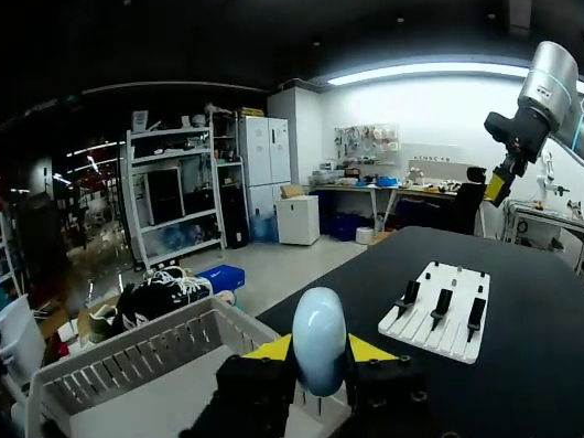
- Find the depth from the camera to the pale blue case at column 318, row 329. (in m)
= 0.087
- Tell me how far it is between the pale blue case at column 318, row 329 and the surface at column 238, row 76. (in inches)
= 163.3
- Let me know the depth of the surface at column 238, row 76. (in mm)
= 3304
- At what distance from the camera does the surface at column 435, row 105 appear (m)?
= 2.561
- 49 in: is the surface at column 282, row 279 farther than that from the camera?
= yes
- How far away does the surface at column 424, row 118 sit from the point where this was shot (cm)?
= 272.1
